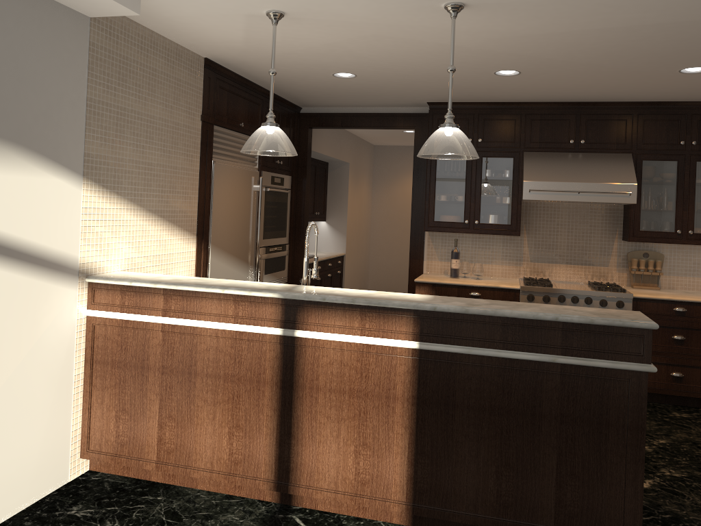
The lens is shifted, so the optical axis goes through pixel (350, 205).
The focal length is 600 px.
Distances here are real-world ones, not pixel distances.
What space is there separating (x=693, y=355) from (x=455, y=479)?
126 inches

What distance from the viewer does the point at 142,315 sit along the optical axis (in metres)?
3.22

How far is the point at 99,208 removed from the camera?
11.1ft

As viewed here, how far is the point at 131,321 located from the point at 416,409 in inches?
61.8

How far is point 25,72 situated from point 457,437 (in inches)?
104

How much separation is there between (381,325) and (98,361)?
160cm

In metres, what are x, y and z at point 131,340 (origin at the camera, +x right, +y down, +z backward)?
(-1.18, 0.72, -3.25)

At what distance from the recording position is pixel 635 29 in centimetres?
337

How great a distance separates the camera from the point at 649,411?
191 inches

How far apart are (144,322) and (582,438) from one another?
223cm

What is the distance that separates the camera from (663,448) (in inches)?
160

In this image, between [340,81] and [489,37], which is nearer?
[489,37]

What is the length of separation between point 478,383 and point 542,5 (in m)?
1.89

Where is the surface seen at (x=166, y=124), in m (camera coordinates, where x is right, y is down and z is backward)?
(-1.22, -0.53, -3.99)

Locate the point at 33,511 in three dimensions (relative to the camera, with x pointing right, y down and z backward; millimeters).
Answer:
(-1527, 1472, -2915)

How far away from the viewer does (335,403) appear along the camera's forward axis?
2956 millimetres

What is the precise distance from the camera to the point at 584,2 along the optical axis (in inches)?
118

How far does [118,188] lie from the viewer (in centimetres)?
354

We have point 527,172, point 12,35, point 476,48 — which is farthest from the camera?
point 527,172

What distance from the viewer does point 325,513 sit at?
302 centimetres

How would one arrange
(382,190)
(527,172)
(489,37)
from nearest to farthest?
(489,37)
(527,172)
(382,190)

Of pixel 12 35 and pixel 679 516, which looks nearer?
pixel 12 35
